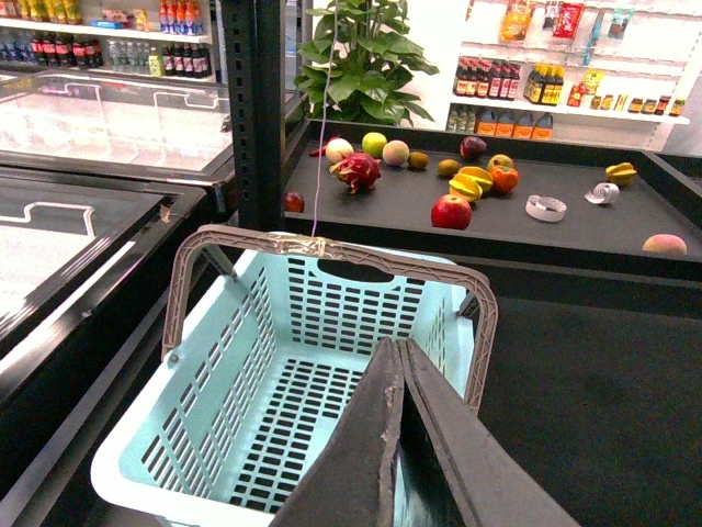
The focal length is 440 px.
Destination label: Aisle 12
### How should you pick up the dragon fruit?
Gently, without squeezing hard

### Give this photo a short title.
Shopping Basket at the Store

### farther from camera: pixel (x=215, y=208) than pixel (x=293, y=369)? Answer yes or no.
Yes.

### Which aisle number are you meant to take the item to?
The item should go to aisle 12.

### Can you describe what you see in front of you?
A pale mint-green basket with a brown handle sits in front of a dark counter scattered with fruit, with shelves of bottles and packets and a leafy plant behind.

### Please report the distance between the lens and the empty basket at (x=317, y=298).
Depth: 63.7 cm.

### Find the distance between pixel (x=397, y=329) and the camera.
Pixel (x=397, y=329) sits about 64.8 cm away.

